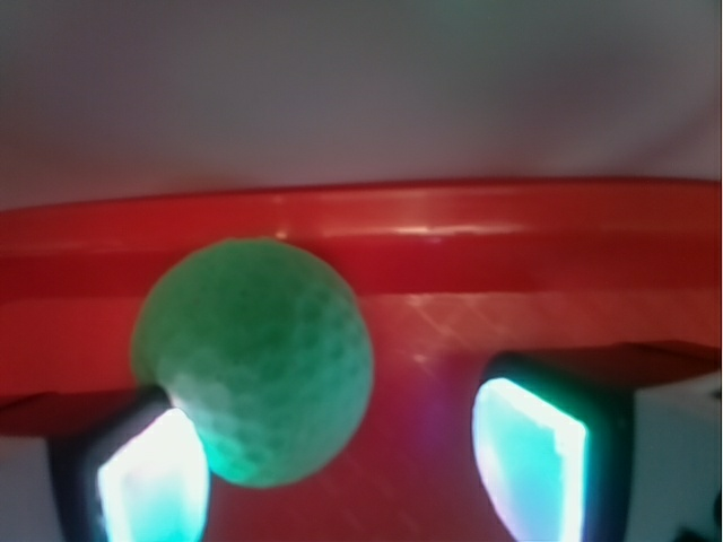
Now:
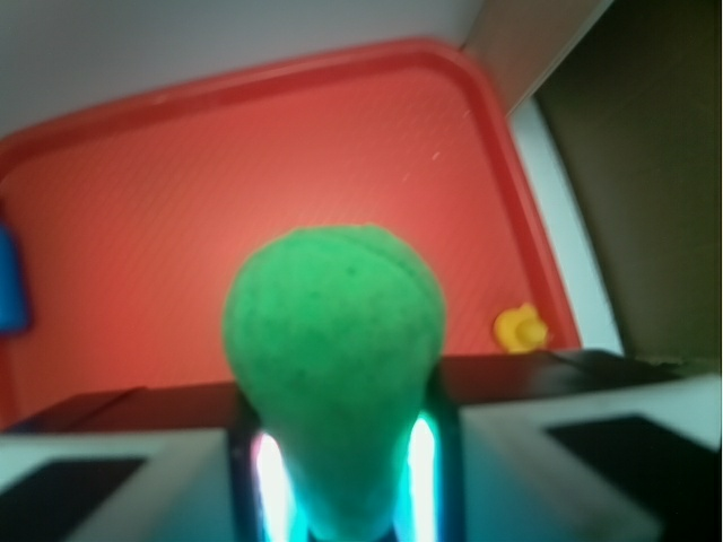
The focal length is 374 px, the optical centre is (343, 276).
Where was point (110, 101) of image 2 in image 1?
[227, 187]
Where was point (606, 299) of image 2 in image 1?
out of view
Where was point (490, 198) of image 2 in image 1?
out of view
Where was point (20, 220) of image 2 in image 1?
out of view
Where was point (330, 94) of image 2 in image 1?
out of view
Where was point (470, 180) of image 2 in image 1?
out of view
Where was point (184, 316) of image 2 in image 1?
out of view
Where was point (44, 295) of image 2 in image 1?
out of view
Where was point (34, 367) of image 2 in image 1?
out of view
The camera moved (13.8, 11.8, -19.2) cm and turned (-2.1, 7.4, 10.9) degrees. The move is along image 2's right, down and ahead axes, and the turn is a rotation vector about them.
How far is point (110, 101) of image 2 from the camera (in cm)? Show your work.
Same point in image 1: (227, 187)
Lens distortion: too large to triangulate
Depth by eye: about 27.3 cm
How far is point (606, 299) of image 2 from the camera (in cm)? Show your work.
Same point in image 1: out of view, so can't triangulate
Depth by eye: about 28.4 cm
